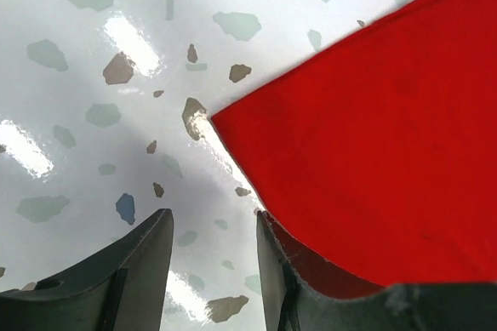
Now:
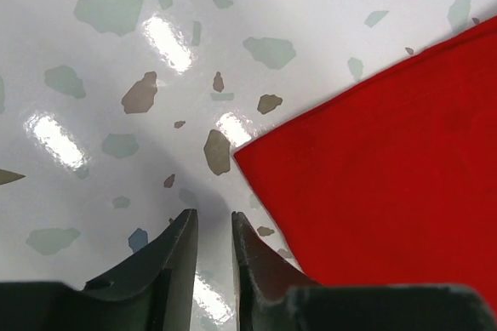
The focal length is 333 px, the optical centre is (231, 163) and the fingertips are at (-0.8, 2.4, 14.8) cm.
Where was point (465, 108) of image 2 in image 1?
[411, 72]
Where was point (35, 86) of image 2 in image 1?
[18, 60]
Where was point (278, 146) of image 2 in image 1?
[250, 111]
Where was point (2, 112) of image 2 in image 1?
out of view
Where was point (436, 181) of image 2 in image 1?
[391, 139]
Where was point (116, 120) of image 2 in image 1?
[98, 91]
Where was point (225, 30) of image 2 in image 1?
[195, 5]
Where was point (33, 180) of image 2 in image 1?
[21, 151]
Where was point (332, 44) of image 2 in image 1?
[293, 18]
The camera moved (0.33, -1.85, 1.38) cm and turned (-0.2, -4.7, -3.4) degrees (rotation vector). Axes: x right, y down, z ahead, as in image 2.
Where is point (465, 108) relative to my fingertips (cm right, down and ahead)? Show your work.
Same point in image 1: (411, 72)
Lens distortion: small
Corrected for the turn = (411, 72) rotated by (0.2, 4.7, 3.4) degrees = (454, 78)
Shift in y = 78 - 108 = -30 px
Pixels from centre = 78 - 163 = -85 px
Depth = (focal length * move down - pixels from centre * move ahead) / shift = (333 * (-1.85) - (-85) * 1.38) / (-30) = (-616.05 - (-117.3)) / (-30) = -498.75 / (-30) = 16.6 cm
Right of the camera = (x - centre x) * depth / focal length = (465 - 231) * 16.6 / 333 = 11.7 cm
Down from the camera = (y - centre y) * depth / focal length = (108 - 163) * 16.6 / 333 = -2.7 cm
From the fingertips = (right, down, depth) - fingertips = (11.7, -2.7, 16.6) - (-0.8, 2.4, 14.8) = (12.5, -5.1, 1.8) cm
Would the fingertips close on that exact spot? no
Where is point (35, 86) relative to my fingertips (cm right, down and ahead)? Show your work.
Same point in image 1: (18, 60)
Lens distortion: small
Corrected for the turn = (18, 60) rotated by (0.2, 4.7, 3.4) degrees = (61, 52)
Shift in y = 52 - 86 = -34 px
Pixels from centre = 52 - 163 = -111 px
Depth = (focal length * move down - pixels from centre * move ahead) / shift = (333 * (-1.85) - (-111) * 1.38) / (-34) = (-616.05 - (-153.18)) / (-34) = -462.87 / (-34) = 13.6 cm
Right of the camera = (x - centre x) * depth / focal length = (35 - 231) * 13.6 / 333 = -8.0 cm
Down from the camera = (y - centre y) * depth / focal length = (86 - 163) * 13.6 / 333 = -3.1 cm
From the fingertips = (right, down, depth) - fingertips = (-8.0, -3.1, 13.6) - (-0.8, 2.4, 14.8) = (-7.2, -5.5, -1.2) cm
Would the fingertips close on that exact spot? no
